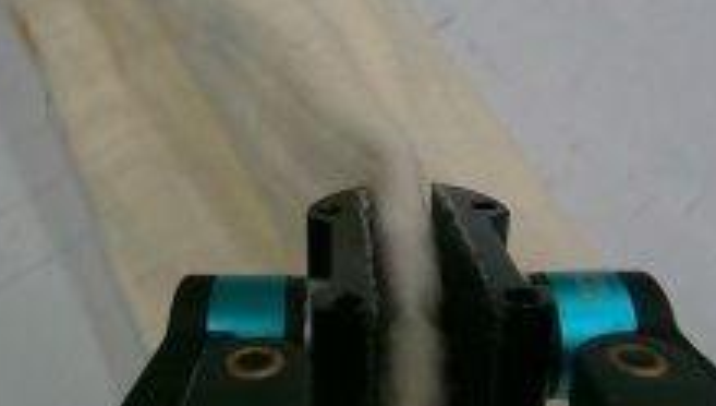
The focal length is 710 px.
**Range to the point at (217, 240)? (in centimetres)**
16.2

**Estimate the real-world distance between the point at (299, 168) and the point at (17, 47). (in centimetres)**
10.7

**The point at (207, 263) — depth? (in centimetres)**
15.9

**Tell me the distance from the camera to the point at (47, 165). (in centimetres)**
17.8

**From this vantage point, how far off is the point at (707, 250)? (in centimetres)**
14.8

